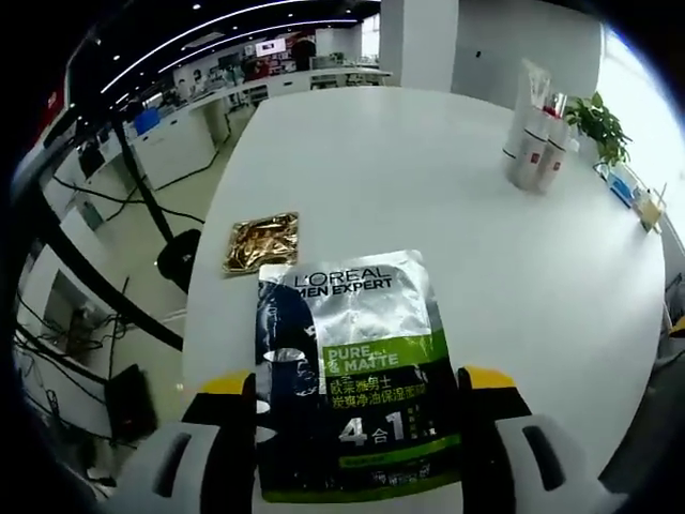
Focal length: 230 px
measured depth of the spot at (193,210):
1395 millimetres
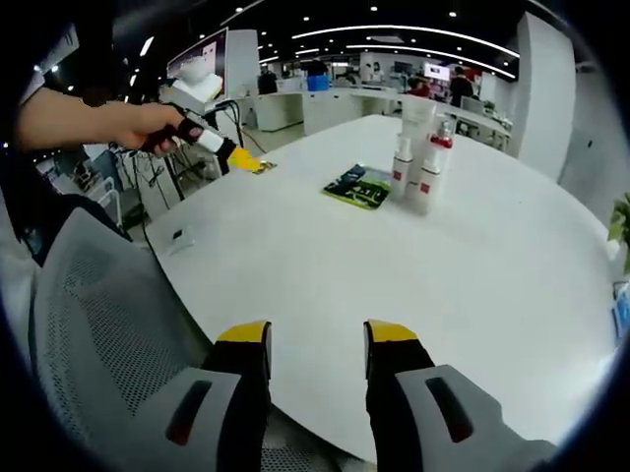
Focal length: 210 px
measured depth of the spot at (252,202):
392 millimetres
